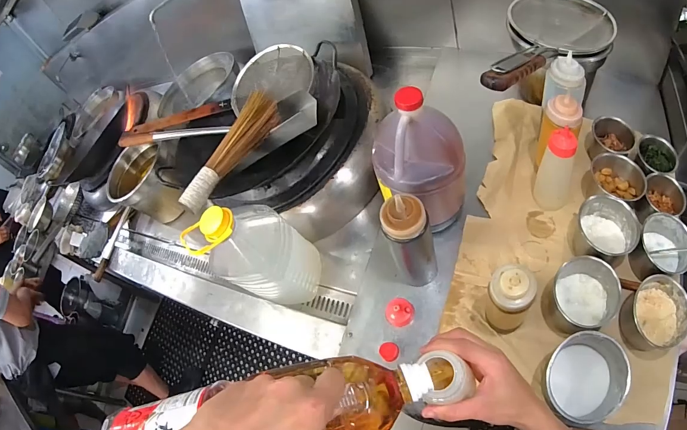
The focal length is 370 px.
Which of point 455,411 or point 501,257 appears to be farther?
point 501,257

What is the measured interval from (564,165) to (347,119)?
46.8 centimetres

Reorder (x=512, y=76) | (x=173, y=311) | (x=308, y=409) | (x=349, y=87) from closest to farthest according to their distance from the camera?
1. (x=308, y=409)
2. (x=512, y=76)
3. (x=349, y=87)
4. (x=173, y=311)

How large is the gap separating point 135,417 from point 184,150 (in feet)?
2.363

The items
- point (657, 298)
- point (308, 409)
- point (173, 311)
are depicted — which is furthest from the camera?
point (173, 311)

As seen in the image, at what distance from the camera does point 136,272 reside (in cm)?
97.5

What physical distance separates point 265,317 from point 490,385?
0.529m

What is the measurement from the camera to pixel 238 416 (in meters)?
0.184

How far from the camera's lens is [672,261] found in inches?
19.26

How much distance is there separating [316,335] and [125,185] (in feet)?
2.636

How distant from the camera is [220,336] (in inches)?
66.99

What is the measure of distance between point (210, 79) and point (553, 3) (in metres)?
1.115

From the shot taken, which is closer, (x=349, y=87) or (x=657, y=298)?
(x=657, y=298)

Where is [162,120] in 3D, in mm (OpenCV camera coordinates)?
(-491, -268, 895)

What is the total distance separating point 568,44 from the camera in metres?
0.580

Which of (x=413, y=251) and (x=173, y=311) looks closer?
(x=413, y=251)

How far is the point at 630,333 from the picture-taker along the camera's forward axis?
0.477 m

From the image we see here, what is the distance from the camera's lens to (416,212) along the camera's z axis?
0.493 meters

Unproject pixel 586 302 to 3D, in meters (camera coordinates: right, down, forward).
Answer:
(0.417, 0.139, 0.520)

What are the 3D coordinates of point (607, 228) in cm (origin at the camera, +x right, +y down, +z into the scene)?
(49.1, 0.8, 56.5)

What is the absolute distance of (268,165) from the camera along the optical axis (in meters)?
0.822

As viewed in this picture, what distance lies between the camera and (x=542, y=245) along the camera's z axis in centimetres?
61.9

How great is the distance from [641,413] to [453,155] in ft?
1.805
